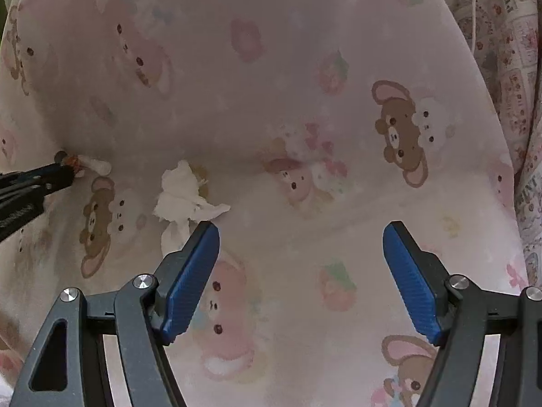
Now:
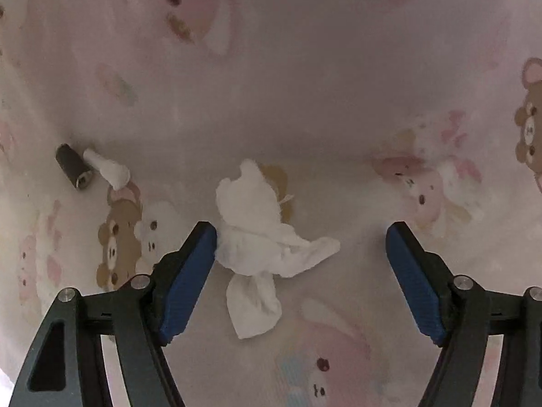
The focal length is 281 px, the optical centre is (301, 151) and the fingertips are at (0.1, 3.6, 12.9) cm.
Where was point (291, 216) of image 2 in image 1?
[206, 194]
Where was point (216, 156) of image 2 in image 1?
[163, 157]
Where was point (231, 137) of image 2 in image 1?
[172, 145]
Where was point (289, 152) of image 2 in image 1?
[206, 155]
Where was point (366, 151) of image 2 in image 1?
[254, 154]
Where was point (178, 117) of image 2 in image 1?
[141, 133]
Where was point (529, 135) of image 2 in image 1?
[394, 140]
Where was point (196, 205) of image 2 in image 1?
[149, 189]
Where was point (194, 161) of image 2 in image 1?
[149, 161]
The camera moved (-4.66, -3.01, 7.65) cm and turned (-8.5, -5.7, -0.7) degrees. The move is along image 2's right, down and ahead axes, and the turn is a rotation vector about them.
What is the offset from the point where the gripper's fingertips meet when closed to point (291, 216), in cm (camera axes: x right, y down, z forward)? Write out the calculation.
Same point in image 1: (206, 194)
Lens distortion: small
With the camera's turn undone = (206, 194) rotated by (8.5, 5.7, 0.7) degrees = (237, 150)
Parallax in y = 150 − 216 = -66 px
Pixels from centre = 150 − 151 = -1 px
Depth = (focal length × move down − pixels from centre × move ahead) ÷ parallax = (281 × (-3.01) − (-1) × 7.65) ÷ (-66) = (-845.81 − (-7.65)) ÷ (-66) = -838.16 ÷ (-66) = 12.7 cm
Right of the camera = (x − centre x) × depth ÷ focal length = (291 − 301) × 12.7 ÷ 281 = -0.5 cm
Down from the camera = (y − centre y) × depth ÷ focal length = (216 − 151) × 12.7 ÷ 281 = 2.9 cm
Offset = (right, down, depth) − fingertips = (-0.5, 2.9, 12.7) − (0.1, 3.6, 12.9) = (-0.6, -0.7, -0.2) cm
Between the fingers? yes
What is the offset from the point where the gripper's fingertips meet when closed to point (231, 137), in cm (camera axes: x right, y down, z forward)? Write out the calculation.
Same point in image 1: (172, 145)
Lens distortion: small
With the camera's turn undone = (172, 145) rotated by (8.5, 5.7, 0.7) degrees = (203, 103)
Parallax in y = 103 − 137 = -34 px
Pixels from centre = 103 − 151 = -48 px
Depth = (focal length × move down − pixels from centre × move ahead) ÷ parallax = (281 × (-3.01) − (-48) × 7.65) ÷ (-34) = (-845.81 − (-367.2)) ÷ (-34) = -478.61 ÷ (-34) = 14.1 cm
Right of the camera = (x − centre x) × depth ÷ focal length = (231 − 301) × 14.1 ÷ 281 = -3.5 cm
Down from the camera = (y − centre y) × depth ÷ focal length = (137 − 151) × 14.1 ÷ 281 = -0.7 cm
Offset = (right, down, depth) − fingertips = (-3.5, -0.7, 14.1) − (0.1, 3.6, 12.9) = (-3.6, -4.3, 1.2) cm
Between the fingers? no
